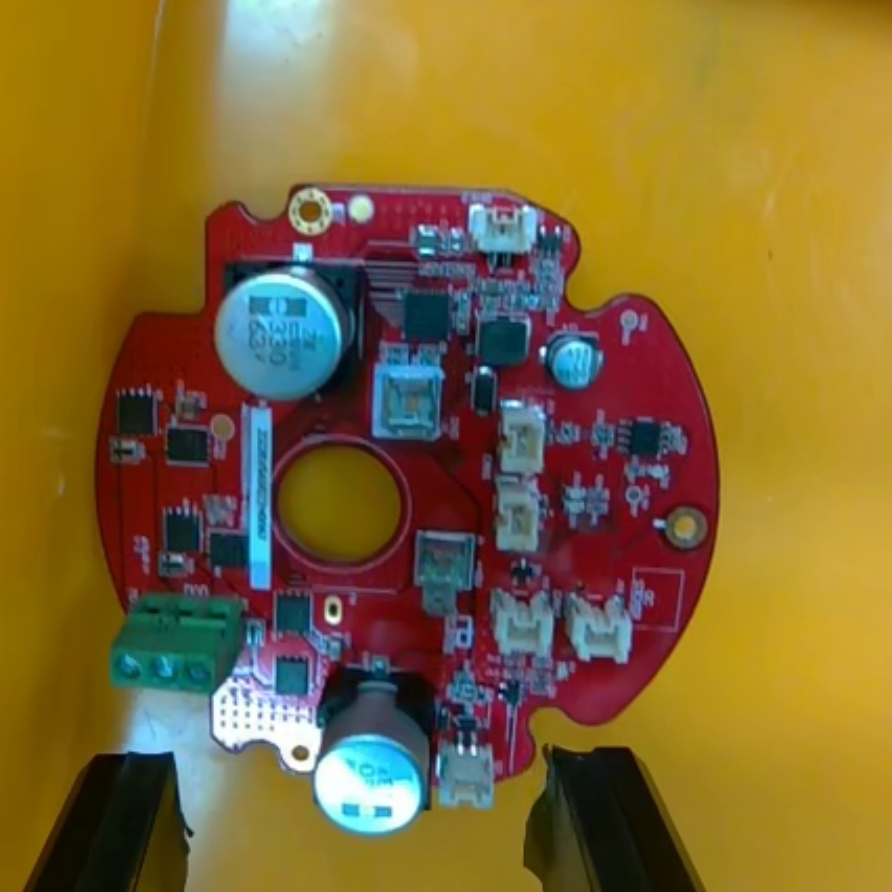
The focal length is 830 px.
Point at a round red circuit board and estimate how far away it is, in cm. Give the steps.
Position in the image: (411, 493)
Edge pixels: (221, 742), (577, 240)
Apparent span = sqrt((577 - 221)^2 + (742 - 240)^2) = 615 px
Physical span: about 9.5 cm
Depth = focal length * physical span / apparent span = 830 * 9.5 / 615 = 12.8 cm
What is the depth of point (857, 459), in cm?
13.3
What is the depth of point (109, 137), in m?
0.10
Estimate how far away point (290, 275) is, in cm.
10.0
